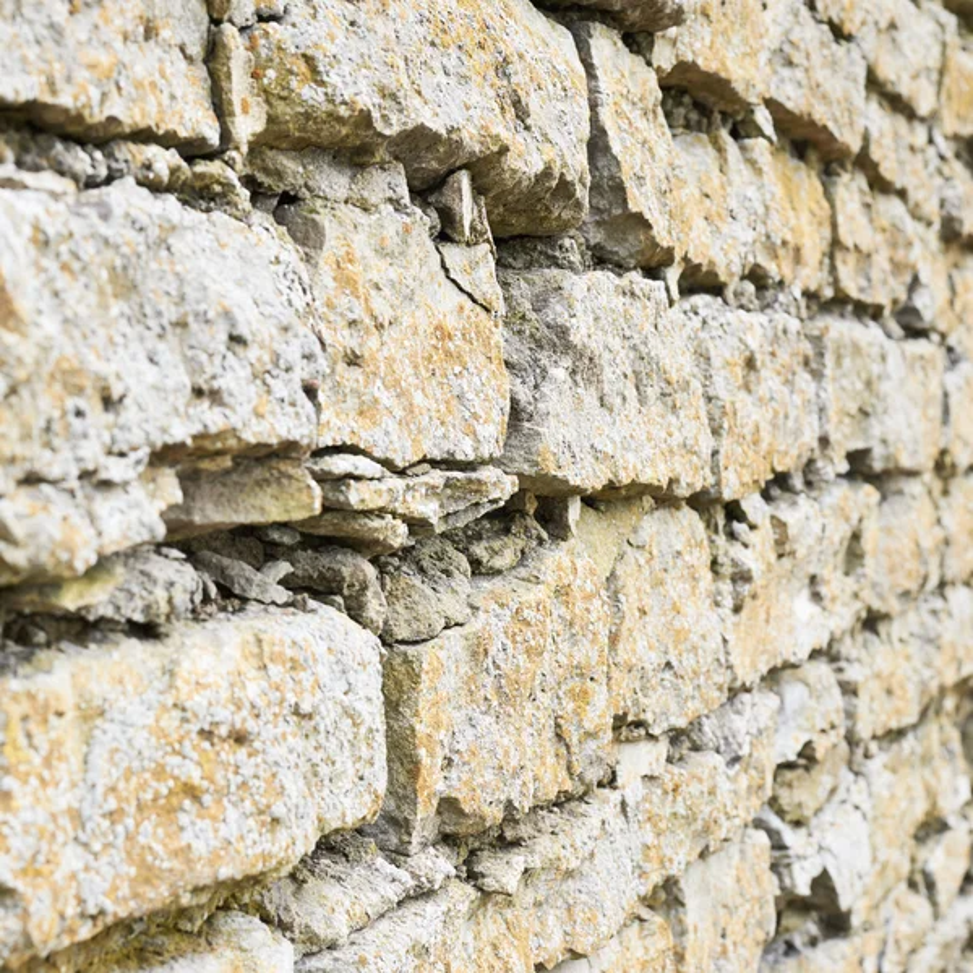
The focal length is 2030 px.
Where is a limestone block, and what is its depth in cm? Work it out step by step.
Pixel: (500, 704)
Opposite edges: (402, 844), (591, 561)
Apparent span = sqrt((591 - 402)^2 + (844 - 561)^2) = 340 px
Real span ≈ 25.0 cm
Depth = focal length * real span / apparent span = 2030 * 25.0 / 340 = 149.3 cm
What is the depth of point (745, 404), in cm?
195.9
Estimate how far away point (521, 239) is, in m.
1.628
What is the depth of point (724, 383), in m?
1.907
